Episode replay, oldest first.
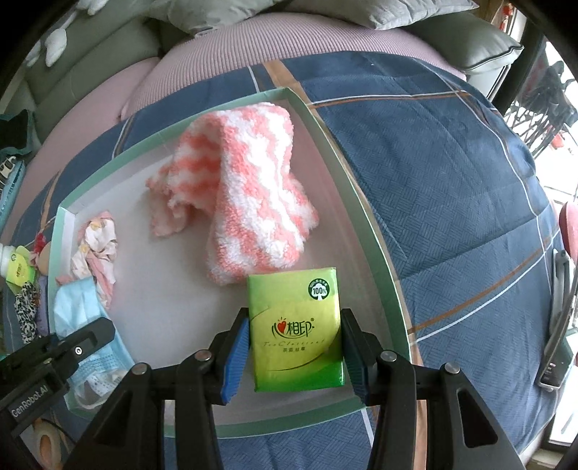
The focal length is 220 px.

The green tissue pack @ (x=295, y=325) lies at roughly 0.101 meters from the camera.
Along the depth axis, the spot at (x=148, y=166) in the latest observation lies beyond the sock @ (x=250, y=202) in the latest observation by 0.072 meters.
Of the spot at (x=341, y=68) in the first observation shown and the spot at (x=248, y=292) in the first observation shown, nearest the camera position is the spot at (x=248, y=292) in the first observation shown.
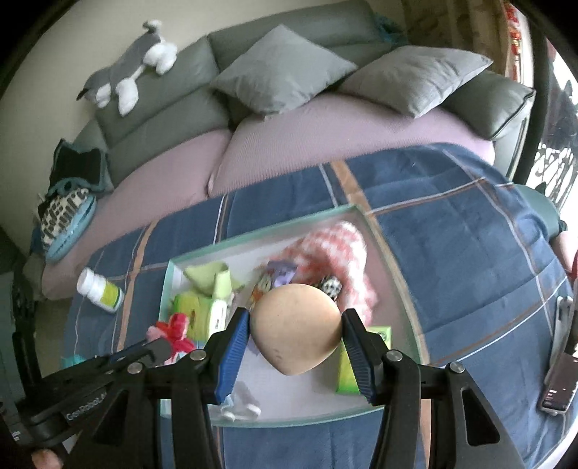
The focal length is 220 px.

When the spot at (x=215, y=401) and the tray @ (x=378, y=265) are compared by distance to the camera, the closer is the spot at (x=215, y=401).
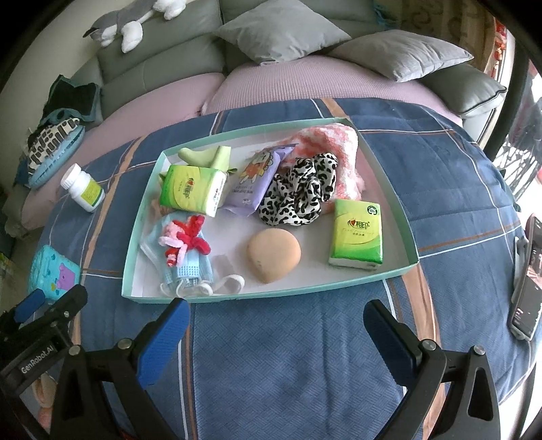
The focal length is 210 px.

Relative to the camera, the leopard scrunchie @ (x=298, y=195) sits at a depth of 0.193 meters.
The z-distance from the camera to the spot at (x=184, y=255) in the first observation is 0.142 meters.
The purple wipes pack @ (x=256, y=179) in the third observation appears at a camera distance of 0.203 meters.
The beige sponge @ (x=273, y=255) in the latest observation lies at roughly 0.182 meters from the camera.
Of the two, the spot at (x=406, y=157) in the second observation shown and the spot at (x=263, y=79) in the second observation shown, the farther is the spot at (x=263, y=79) in the second observation shown.
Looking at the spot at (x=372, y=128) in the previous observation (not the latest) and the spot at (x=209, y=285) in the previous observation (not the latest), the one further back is the spot at (x=372, y=128) in the previous observation (not the latest).
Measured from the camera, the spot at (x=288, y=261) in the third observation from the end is 0.114 meters away.
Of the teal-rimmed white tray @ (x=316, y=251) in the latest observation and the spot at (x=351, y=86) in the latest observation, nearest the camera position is the teal-rimmed white tray @ (x=316, y=251) in the latest observation.
